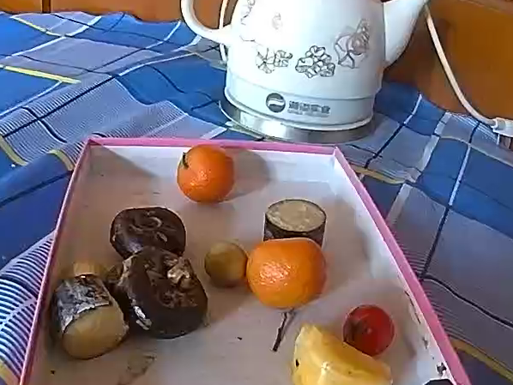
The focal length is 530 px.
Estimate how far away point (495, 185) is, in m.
0.429
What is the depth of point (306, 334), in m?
0.226
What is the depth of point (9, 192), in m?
0.317
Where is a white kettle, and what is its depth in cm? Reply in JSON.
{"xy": [308, 42], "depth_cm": 41.0}
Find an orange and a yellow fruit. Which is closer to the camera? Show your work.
Orange: at (285, 270), depth ≈ 25.6 cm
Yellow fruit: at (332, 375), depth ≈ 21.0 cm
Depths: 21.0 < 25.6
Closer: yellow fruit
